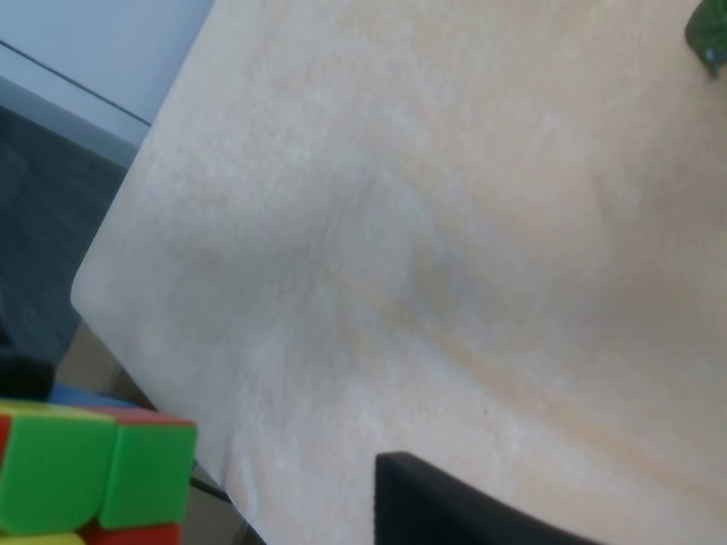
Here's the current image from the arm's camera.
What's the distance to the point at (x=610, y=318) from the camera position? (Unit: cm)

27.7 cm

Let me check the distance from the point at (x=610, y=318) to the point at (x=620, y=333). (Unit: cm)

0.7 cm

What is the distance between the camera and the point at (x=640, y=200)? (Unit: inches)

11.0 in

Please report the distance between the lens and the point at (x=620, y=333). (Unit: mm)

275 mm

